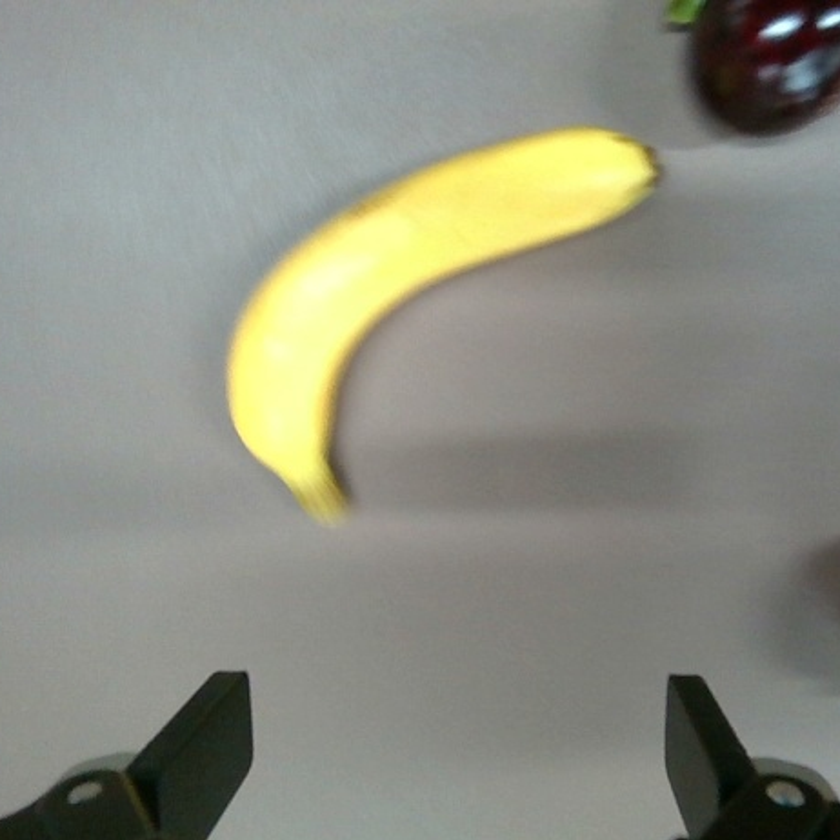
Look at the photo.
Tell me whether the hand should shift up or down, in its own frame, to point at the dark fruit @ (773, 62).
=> up
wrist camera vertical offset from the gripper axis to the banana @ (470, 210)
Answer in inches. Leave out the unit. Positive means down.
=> -5
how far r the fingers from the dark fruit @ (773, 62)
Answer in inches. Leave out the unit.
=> 8
